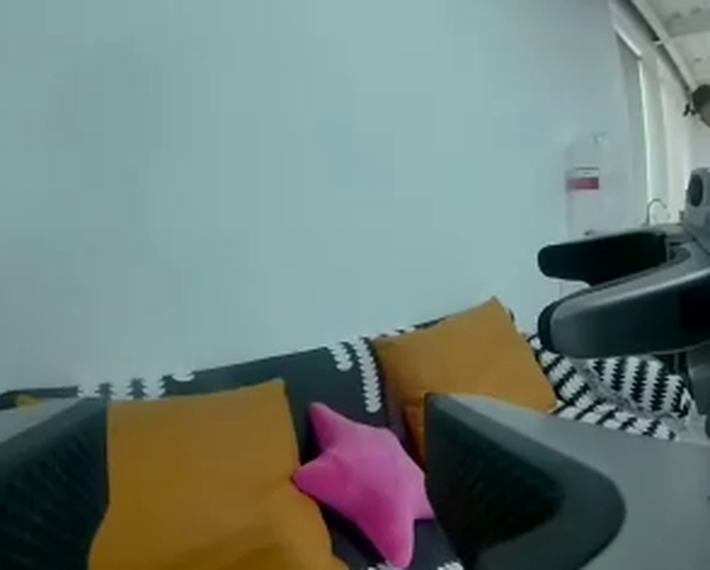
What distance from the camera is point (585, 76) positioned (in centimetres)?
186.1

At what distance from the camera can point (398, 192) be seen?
107.4 cm

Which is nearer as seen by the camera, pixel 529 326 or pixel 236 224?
pixel 236 224

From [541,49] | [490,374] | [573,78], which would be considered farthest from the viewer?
[573,78]

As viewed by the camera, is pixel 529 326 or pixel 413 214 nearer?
pixel 413 214

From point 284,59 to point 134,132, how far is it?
420 mm

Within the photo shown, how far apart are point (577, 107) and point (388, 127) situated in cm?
146.3

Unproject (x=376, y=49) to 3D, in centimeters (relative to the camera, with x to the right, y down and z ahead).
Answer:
(8.8, -68.3, 95.8)

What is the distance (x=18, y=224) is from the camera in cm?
52.1

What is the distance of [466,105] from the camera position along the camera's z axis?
3.997 ft

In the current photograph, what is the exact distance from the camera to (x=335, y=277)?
3.229 feet

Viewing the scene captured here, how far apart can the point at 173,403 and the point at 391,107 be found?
958 millimetres

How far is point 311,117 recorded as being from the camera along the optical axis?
2.842ft

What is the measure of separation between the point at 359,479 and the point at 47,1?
1172 mm

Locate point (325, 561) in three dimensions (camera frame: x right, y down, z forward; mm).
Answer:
(-32, 497, 603)

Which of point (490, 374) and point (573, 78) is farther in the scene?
point (573, 78)

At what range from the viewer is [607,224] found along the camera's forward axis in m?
1.612

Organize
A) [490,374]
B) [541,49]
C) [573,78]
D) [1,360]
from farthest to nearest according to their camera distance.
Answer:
[573,78] > [541,49] > [490,374] > [1,360]

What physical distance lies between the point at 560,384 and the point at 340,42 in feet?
4.204

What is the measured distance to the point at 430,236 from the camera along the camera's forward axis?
117.7cm

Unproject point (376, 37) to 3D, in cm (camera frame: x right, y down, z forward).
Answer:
(9.2, -72.5, 95.3)

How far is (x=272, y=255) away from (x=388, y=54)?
2.318 feet

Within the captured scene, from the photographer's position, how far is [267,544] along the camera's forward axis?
557 millimetres
